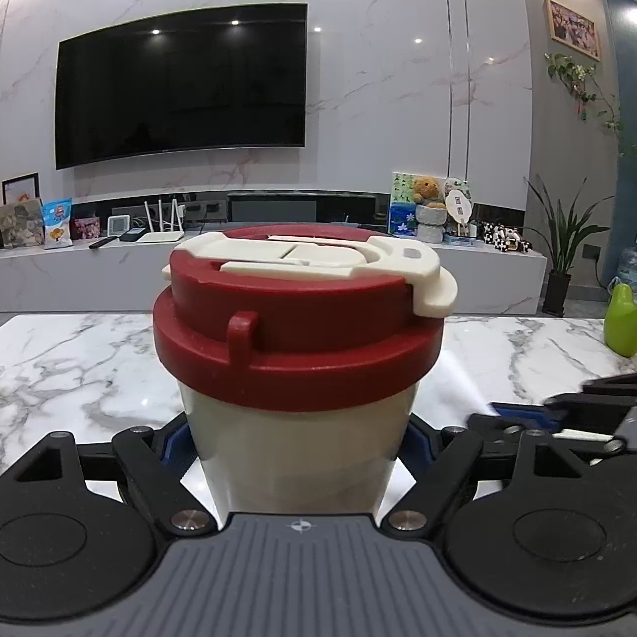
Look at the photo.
Actual length of the red lid, please. Answer in a sentence. -> It measures roughly 7.2 cm.
Could you tell me the width of the red lid? Tell me briefly. -> roughly 2.7 cm
Camera-to-container near <296, 340> range? Answer in a sentence. -> The camera is 7.6 cm from the container near <296, 340>.
